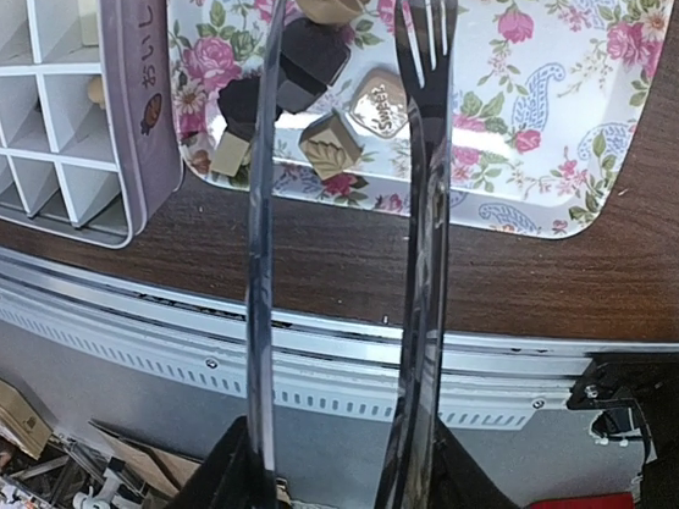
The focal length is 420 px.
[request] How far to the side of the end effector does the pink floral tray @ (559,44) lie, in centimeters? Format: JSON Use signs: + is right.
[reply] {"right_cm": 9.7}
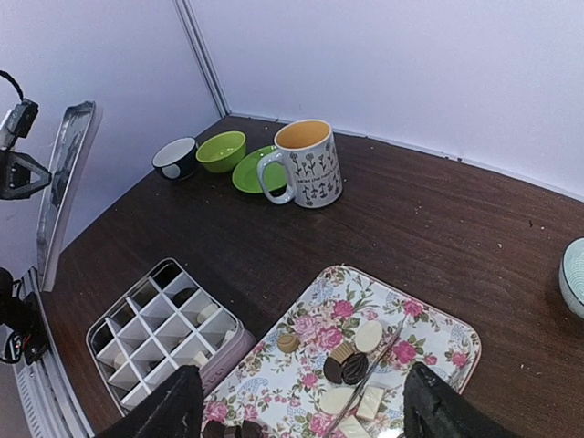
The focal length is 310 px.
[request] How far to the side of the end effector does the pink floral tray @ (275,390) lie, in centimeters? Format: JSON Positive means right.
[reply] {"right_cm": -2.5}
